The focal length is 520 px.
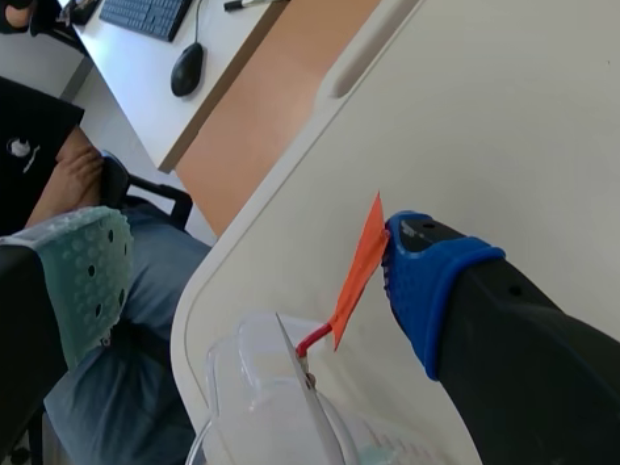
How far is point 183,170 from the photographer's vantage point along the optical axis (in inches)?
32.82

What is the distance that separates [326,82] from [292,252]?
0.417 ft

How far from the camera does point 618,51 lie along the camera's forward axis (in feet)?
0.755

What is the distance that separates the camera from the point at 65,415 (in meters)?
1.117

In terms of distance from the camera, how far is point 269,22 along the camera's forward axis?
2.622 feet

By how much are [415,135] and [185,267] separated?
0.829 m

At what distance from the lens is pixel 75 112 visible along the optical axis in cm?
118.6

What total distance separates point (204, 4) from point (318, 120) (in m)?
0.706

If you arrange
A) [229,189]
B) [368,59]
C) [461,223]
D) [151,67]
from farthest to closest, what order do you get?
[151,67] > [229,189] > [368,59] > [461,223]

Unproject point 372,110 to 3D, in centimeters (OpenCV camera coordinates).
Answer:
(3.8, -7.4, 31.3)

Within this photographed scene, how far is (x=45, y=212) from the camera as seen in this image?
3.548 feet

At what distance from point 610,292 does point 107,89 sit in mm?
3018

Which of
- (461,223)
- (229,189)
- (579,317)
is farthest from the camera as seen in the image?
(229,189)

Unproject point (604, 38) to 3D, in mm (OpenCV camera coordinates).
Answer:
(137, -90, 235)

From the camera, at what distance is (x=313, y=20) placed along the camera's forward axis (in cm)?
72.4

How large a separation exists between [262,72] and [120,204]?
524 mm

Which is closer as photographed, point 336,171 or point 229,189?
point 336,171

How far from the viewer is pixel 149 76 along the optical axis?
98.5cm

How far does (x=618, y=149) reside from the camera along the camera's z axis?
0.220m

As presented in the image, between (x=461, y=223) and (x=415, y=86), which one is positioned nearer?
(x=461, y=223)

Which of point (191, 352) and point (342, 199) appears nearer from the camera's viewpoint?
point (342, 199)

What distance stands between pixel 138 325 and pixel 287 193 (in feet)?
3.076

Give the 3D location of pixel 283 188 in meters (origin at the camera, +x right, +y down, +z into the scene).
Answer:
(-0.018, -0.029, 0.343)
